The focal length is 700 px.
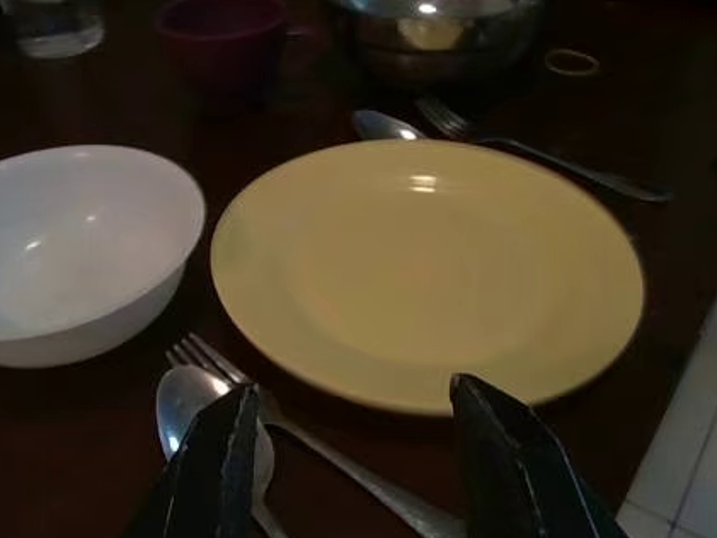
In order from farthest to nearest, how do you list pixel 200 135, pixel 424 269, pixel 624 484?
pixel 200 135 > pixel 424 269 > pixel 624 484

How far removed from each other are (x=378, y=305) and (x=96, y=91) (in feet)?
1.06

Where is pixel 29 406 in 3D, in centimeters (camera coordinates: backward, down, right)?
(-29.0, 6.0, -14.4)

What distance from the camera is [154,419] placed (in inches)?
11.24

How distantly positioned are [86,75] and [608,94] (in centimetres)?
39.2

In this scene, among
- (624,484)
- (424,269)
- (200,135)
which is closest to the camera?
(624,484)

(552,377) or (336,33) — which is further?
(336,33)

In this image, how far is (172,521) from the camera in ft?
0.23

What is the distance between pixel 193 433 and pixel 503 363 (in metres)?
0.23

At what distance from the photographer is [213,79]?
1.535 feet

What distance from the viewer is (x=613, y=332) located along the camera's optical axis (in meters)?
0.31

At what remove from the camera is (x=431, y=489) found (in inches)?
10.41

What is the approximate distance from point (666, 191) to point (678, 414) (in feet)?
0.53

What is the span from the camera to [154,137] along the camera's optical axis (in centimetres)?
47.1

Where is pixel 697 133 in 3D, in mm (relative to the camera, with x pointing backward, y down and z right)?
(-461, -84, 210)

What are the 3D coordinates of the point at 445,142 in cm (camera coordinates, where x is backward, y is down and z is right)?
(-42.2, -7.4, 5.0)

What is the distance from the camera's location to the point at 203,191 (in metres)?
0.42

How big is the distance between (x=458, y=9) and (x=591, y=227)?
0.832 feet

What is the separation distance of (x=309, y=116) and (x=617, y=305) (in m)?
0.25

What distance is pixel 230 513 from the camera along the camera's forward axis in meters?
0.08

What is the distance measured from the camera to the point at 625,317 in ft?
1.03

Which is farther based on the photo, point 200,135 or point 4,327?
point 200,135
